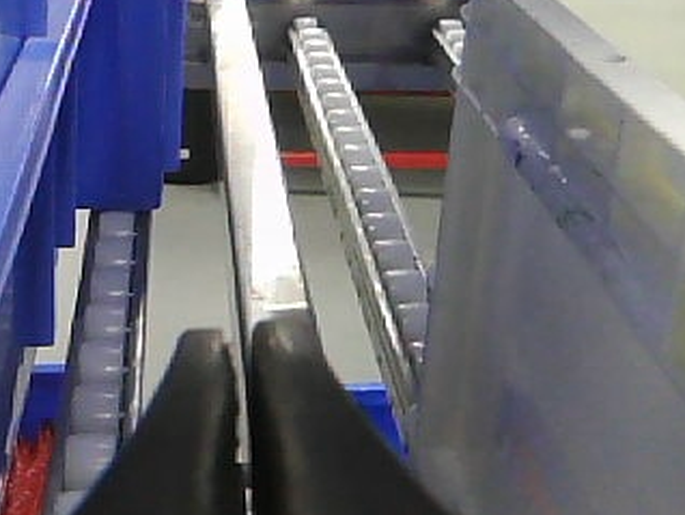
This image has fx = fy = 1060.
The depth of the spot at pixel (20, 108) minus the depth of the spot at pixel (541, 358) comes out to 5cm.
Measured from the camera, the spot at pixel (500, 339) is 35cm away.
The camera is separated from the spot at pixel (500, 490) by 36cm.
